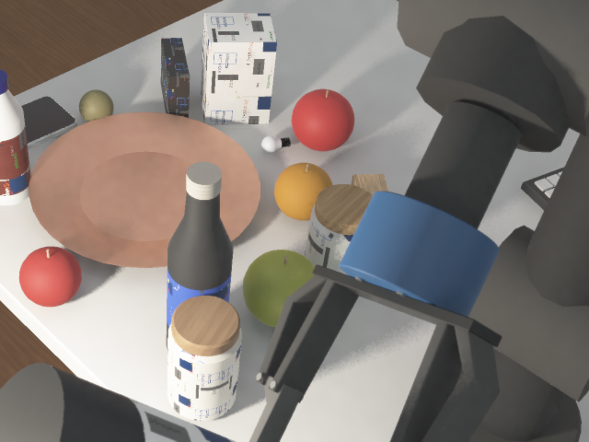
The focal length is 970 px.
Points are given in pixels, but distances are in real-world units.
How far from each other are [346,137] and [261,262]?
0.902 feet

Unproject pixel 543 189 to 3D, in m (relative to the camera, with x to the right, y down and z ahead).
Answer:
(0.301, -0.038, 1.180)

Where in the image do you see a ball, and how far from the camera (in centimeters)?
(96, 105), 117.8 centimeters

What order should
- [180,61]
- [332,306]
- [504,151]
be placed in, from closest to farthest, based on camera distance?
1. [504,151]
2. [332,306]
3. [180,61]

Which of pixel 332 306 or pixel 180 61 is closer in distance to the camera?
pixel 332 306

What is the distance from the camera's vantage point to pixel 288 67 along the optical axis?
4.383ft

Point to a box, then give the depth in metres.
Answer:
(175, 76), 1.174 metres

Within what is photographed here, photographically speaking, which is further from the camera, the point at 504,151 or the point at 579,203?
the point at 579,203

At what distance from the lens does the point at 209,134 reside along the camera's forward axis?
118.8cm

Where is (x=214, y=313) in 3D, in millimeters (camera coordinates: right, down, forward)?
(-71, 83, 862)

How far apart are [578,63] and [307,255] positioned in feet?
1.955

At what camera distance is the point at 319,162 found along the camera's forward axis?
47.22 inches

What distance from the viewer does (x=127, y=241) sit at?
1.063 meters

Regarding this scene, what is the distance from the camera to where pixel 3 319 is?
2.119m

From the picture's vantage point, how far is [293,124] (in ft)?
3.908

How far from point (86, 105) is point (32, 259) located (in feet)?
0.918

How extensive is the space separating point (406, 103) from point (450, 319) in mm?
880

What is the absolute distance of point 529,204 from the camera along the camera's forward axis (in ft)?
3.880

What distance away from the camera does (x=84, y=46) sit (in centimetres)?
287.9

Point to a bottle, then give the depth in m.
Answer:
(1, 140), 1.025 m
